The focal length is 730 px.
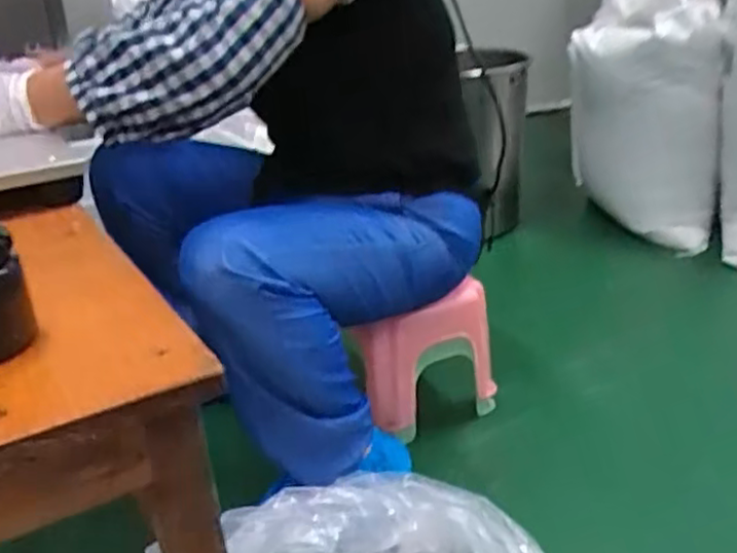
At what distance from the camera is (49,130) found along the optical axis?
0.722 metres

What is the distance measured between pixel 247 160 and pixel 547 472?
621mm

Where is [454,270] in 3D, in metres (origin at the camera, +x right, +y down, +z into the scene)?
(0.111, -0.007, 0.948)

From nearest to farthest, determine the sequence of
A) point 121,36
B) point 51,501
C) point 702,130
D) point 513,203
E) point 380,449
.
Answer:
point 51,501, point 121,36, point 380,449, point 702,130, point 513,203

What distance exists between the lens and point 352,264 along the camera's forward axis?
0.825 m

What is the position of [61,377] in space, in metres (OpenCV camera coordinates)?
(-0.163, 0.054, 0.387)

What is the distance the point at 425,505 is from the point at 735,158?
1.036 metres

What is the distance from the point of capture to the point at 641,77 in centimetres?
146.6

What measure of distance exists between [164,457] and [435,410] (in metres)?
0.736

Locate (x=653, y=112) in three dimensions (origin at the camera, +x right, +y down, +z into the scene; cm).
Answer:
(57.7, -33.2, 149.5)

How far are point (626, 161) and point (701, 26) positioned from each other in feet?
0.955

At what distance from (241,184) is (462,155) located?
1.029ft

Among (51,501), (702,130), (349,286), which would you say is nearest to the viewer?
(51,501)

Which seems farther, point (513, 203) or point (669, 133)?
point (513, 203)

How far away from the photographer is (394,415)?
1028 mm

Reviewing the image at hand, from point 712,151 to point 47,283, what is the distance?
4.530 feet

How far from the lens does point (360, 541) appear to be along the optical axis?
83.3 cm

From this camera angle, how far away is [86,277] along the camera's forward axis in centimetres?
50.0

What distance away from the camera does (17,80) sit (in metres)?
0.726

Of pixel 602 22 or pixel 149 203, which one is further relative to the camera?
pixel 602 22

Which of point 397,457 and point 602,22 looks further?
point 602,22

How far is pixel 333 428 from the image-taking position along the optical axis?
85.5 cm

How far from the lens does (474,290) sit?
1033 millimetres
